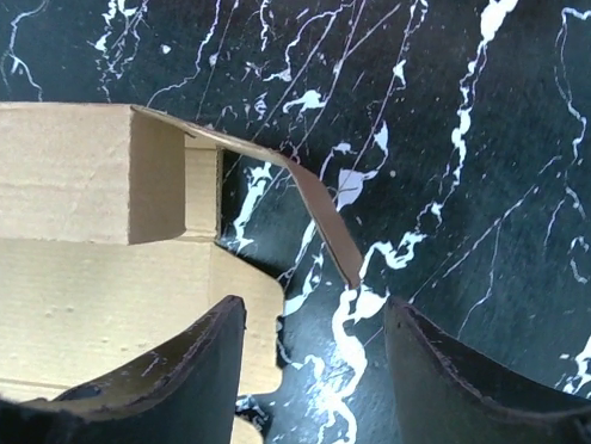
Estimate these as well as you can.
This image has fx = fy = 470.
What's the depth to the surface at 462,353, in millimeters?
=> About 94 mm.
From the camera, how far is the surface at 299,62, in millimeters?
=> Estimated at 244 mm.
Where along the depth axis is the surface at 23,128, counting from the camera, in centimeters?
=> I'd estimate 17.1 cm.
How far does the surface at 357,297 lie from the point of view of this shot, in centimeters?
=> The surface at 357,297 sits about 24.3 cm away.
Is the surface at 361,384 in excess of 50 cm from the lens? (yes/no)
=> No
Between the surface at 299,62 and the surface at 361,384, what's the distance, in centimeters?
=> Roughly 17.2 cm in a straight line.
